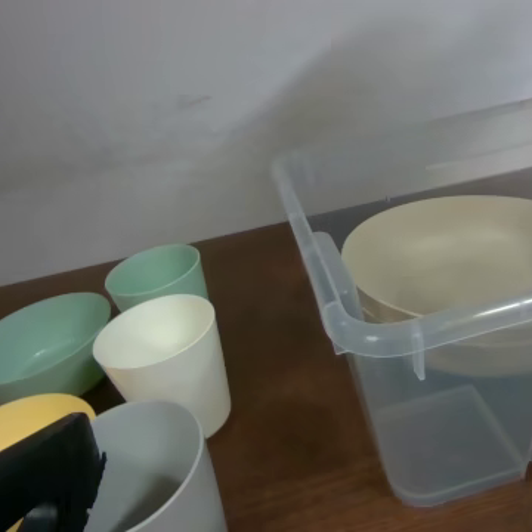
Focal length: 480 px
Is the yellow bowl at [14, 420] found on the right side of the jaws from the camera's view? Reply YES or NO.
NO

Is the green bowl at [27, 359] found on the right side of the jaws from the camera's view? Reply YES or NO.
NO

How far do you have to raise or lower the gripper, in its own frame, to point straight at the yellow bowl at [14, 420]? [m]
down by 0.158 m

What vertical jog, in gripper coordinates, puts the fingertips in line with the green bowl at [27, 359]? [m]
down by 0.194 m

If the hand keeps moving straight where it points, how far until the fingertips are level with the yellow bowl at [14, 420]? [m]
about 0.167 m

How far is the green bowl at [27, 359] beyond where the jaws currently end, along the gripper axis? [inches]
about 11.0 in

